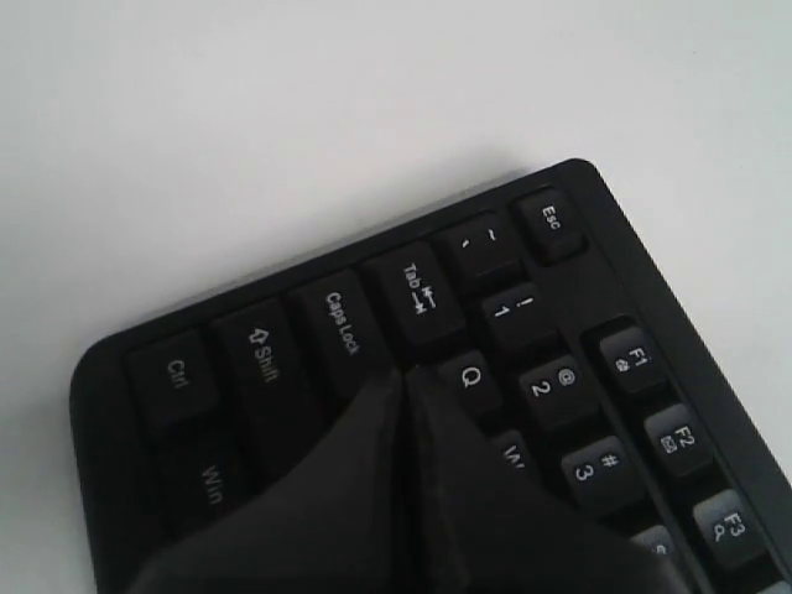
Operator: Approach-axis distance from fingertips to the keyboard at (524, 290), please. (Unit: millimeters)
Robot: 32 millimeters
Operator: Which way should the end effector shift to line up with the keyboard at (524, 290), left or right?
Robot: right
